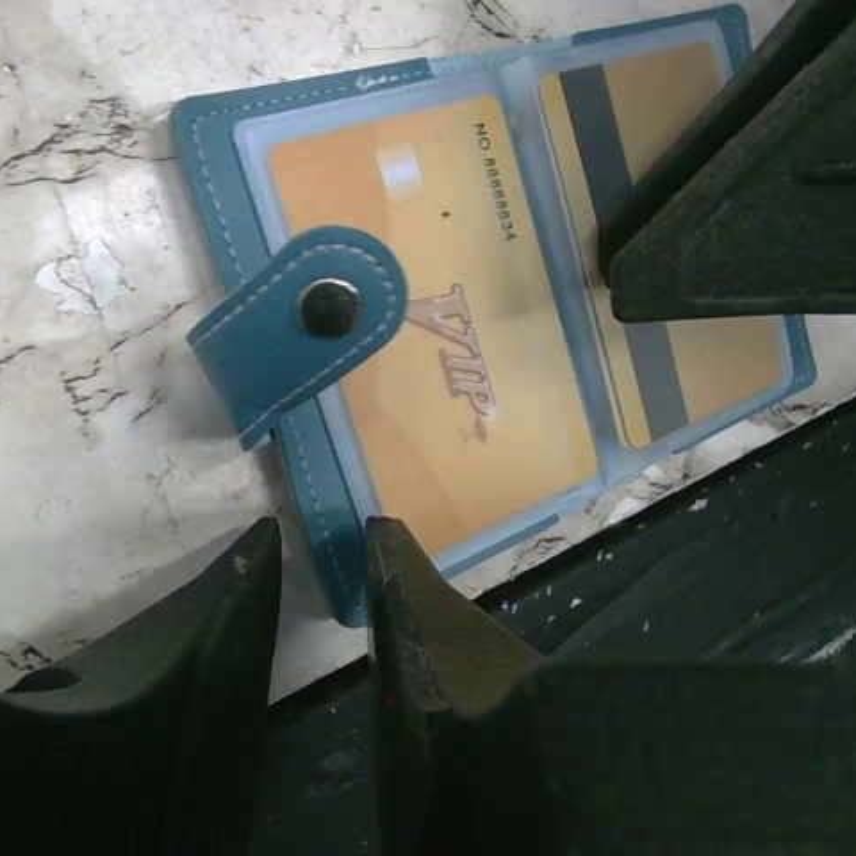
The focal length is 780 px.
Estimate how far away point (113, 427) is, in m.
0.139
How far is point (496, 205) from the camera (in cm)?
16.4
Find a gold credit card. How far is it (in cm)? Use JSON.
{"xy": [466, 405], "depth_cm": 16.4}
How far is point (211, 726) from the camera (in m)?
0.075
